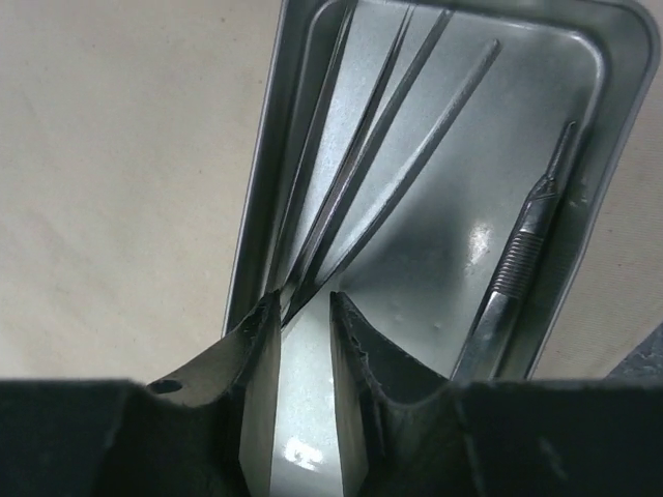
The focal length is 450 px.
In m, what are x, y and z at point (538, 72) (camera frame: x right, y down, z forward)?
(0.059, -0.050, 0.130)

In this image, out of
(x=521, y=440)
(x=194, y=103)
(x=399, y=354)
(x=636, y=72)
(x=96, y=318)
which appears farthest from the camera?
(x=96, y=318)

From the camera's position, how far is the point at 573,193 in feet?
0.444

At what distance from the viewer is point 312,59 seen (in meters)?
0.137

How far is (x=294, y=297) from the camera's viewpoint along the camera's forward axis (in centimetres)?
16.0

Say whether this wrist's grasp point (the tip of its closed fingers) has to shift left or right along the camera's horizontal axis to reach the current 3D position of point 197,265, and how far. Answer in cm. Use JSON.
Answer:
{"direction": "left", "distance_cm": 4.1}

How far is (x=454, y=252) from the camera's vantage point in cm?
14.7

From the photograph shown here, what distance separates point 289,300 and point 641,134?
0.119 metres

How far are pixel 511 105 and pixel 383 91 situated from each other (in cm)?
3.7

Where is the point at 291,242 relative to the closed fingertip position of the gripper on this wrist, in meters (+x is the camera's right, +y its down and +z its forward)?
(-0.005, -0.019, 0.006)

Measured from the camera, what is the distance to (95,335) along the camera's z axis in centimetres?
17.8

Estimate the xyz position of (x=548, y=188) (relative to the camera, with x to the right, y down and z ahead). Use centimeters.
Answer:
(6.5, -1.8, 13.7)

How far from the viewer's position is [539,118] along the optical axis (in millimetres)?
133

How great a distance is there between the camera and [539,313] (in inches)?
5.66

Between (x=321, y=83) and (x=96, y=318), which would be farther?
(x=96, y=318)

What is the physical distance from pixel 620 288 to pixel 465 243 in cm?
4.8

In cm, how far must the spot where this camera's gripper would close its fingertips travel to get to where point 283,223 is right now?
2.7

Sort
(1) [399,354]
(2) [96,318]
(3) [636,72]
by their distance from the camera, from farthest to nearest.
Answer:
(2) [96,318], (3) [636,72], (1) [399,354]

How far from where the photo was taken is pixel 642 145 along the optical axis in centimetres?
13.1

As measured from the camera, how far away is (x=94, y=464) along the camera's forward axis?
0.030 m

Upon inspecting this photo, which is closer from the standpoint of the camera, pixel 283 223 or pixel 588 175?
pixel 588 175

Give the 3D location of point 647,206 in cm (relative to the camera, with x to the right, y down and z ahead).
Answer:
(9.2, -1.2, 13.4)

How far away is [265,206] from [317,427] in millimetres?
88

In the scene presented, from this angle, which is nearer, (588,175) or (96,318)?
(588,175)

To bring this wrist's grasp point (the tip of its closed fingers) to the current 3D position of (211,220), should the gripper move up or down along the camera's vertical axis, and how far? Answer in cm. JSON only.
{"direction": "up", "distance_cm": 2.7}

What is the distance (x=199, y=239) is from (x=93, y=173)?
46 mm

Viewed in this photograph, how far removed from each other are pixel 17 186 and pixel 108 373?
0.083 metres
